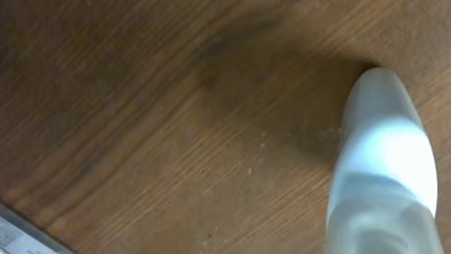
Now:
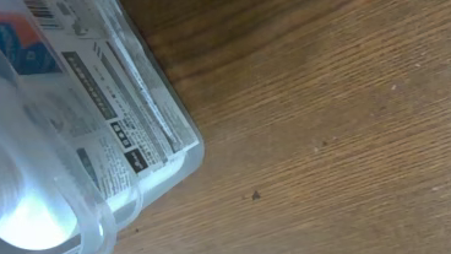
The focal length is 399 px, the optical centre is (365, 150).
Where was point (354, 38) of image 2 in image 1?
[196, 139]
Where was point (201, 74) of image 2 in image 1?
[72, 209]
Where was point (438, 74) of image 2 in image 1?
[284, 147]
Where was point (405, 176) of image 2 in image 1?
[293, 242]
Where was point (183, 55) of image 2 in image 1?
[48, 198]
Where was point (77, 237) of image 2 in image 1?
out of view
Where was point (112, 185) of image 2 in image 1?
out of view
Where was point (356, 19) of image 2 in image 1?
[189, 122]
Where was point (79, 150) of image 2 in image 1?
out of view
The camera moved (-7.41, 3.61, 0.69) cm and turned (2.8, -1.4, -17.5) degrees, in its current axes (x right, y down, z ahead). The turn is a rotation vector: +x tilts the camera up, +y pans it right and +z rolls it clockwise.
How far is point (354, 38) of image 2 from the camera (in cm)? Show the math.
Same point in image 1: (196, 139)
Lens distortion: small
Corrected for the turn = (196, 139) rotated by (-2.8, 1.4, 17.5) degrees = (216, 110)
Disparity in x = 216 - 354 = -138 px
Pixels from centre = 216 - 365 = -149 px
Depth = (focal length * move right - pixels from centre * move ahead) / disparity = (399 * (-7.41) - (-149) * 0.69) / (-138) = (-2956.59 - (-102.81)) / (-138) = -2853.78 / (-138) = 20.7 cm
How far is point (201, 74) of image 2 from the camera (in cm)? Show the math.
Same point in image 1: (72, 209)
Lens distortion: small
Corrected for the turn = (72, 209) rotated by (-2.8, 1.4, 17.5) degrees = (79, 139)
Disparity in x = 79 - 201 = -122 px
Pixels from centre = 79 - 365 = -286 px
Depth = (focal length * move right - pixels from centre * move ahead) / disparity = (399 * (-7.41) - (-286) * 0.69) / (-122) = (-2956.59 - (-197.34)) / (-122) = -2759.25 / (-122) = 22.6 cm
